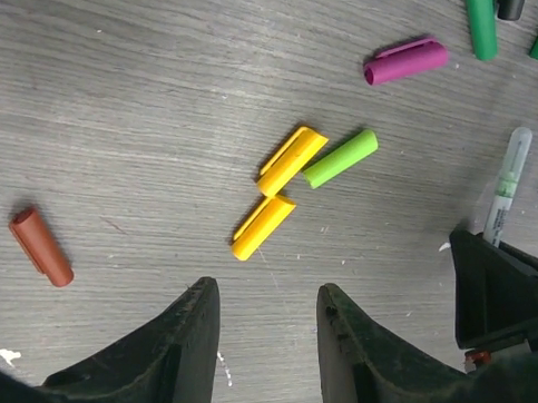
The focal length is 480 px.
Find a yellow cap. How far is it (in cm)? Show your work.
Position in the image: (275, 207)
Edge pixels: (233, 253), (284, 197)
Size in the image = sqrt((284 - 233)^2 + (253 - 197)^2) = 76 px
Real size: about 4.1 cm
Depth = focal length * real size / size in the image = 480 * 4.1 / 76 = 25.9 cm
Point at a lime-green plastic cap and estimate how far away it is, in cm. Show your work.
Position in the image: (361, 146)
Edge pixels: (308, 181), (376, 136)
Size in the image = sqrt((376 - 308)^2 + (181 - 136)^2) = 82 px
Real size: about 4.2 cm
Depth = focal length * real size / size in the image = 480 * 4.2 / 82 = 24.6 cm
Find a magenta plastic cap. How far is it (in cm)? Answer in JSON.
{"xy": [420, 57], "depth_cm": 23.2}
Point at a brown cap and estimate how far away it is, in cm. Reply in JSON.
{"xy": [29, 229], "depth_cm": 20.7}
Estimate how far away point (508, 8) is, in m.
0.234
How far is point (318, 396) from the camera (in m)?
0.386
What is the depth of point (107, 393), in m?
0.061
